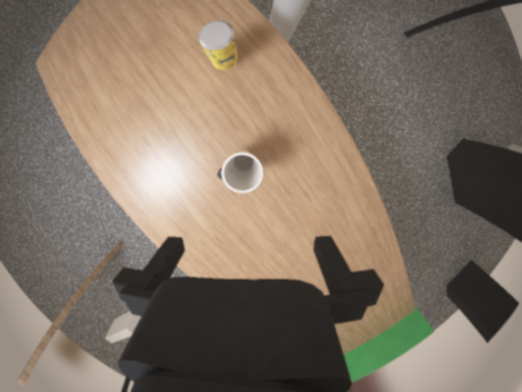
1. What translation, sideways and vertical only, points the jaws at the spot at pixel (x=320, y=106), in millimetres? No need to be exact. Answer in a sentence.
Jog 135 millimetres to the right and 120 millimetres up.
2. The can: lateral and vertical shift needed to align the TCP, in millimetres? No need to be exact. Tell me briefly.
Roughly 52 millimetres to the left and 199 millimetres up.
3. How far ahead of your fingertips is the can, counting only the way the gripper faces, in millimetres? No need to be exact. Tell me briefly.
189 millimetres from the fingertips.
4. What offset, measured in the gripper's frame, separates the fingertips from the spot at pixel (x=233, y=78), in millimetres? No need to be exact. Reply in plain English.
49 millimetres to the left, 176 millimetres up and 324 millimetres forward to reach the spot at pixel (x=233, y=78).
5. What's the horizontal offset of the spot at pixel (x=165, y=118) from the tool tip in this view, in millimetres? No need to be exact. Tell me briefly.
From here, 198 millimetres to the left.
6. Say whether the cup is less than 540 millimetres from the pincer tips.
Yes.
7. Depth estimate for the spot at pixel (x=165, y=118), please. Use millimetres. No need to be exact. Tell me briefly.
394 millimetres from the camera.
